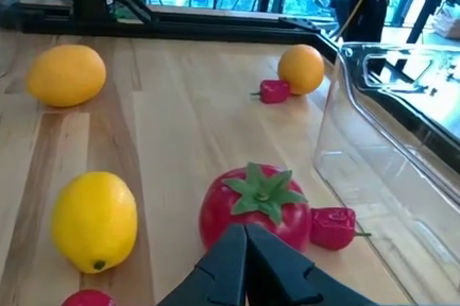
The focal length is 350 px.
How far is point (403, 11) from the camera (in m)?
3.374
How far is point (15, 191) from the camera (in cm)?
25.7
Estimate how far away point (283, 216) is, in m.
0.192
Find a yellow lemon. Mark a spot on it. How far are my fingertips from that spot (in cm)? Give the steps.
Where the fingertips would meet: pixel (251, 237), depth ~ 10.9 cm
Yellow lemon: pixel (96, 208), depth ~ 19.9 cm
Forward = object depth - fingertip depth = 19.9 - 10.9 = 9.0 cm
Right of the fingertips ~ -8.1 cm
Down from the fingertips ~ -0.1 cm
Distance = sqrt(forward**2 + right**2 + down**2) = sqrt(9.0**2 + (-8.1)**2 + (-0.1)**2) = 12.1 cm
